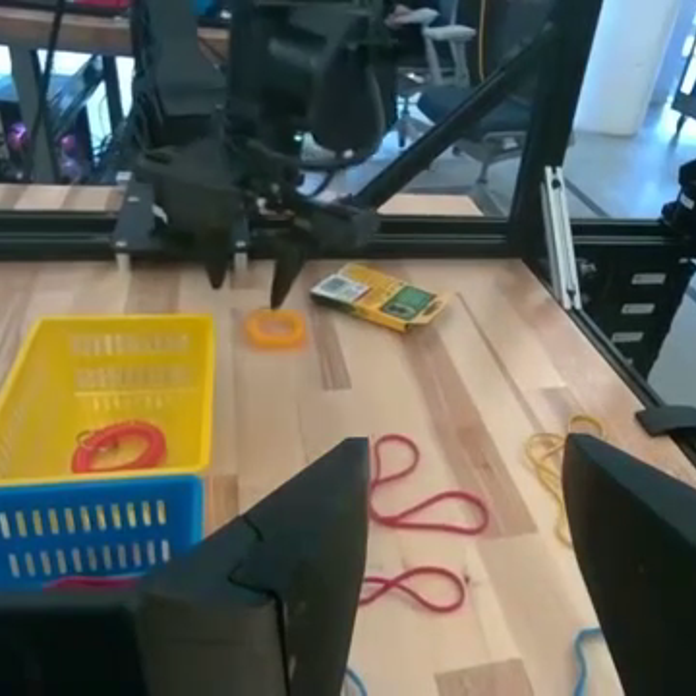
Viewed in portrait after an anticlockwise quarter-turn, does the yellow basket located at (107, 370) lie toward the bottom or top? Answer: bottom
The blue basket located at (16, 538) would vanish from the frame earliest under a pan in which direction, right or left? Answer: right
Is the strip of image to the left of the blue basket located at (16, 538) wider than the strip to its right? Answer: no
